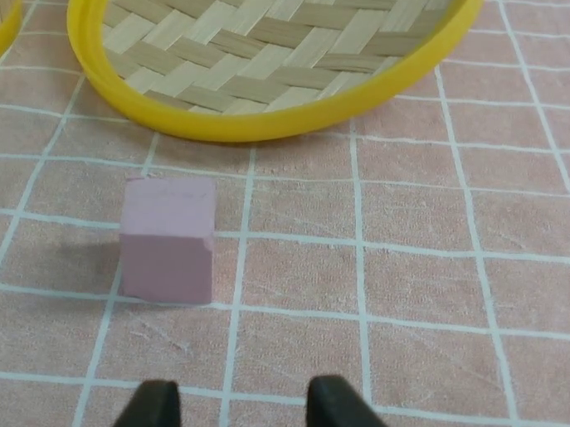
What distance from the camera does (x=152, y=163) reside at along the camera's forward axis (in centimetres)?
35.0

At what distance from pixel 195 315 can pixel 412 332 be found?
8.1 centimetres

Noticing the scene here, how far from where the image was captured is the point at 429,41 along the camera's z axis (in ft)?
1.117

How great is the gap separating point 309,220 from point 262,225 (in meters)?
0.021

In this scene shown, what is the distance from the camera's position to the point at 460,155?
371 mm

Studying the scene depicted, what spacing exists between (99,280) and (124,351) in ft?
0.124

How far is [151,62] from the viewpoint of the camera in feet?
1.323

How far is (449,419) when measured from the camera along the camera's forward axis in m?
0.257

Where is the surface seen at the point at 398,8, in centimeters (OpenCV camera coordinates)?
(5.5, -10.0, 38.0)

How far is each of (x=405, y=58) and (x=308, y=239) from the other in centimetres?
9.1

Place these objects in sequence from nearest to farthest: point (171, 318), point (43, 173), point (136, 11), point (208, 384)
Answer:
point (208, 384), point (171, 318), point (43, 173), point (136, 11)

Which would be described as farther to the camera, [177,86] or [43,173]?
[177,86]

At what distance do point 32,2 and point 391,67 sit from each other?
24.8cm

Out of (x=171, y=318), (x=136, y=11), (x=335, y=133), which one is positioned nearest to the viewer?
(x=171, y=318)

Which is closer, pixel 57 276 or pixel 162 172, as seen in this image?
pixel 57 276

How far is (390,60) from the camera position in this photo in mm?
357

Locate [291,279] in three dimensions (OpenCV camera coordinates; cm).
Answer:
(0.3, 2.6, 30.0)

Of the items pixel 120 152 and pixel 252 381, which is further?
pixel 120 152

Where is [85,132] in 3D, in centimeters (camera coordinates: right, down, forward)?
(-9.8, -4.0, 36.5)

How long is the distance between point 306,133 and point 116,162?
9.0 cm

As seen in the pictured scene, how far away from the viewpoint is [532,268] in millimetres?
315

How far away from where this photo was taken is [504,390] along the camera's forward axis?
0.268 metres

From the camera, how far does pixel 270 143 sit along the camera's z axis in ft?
1.209
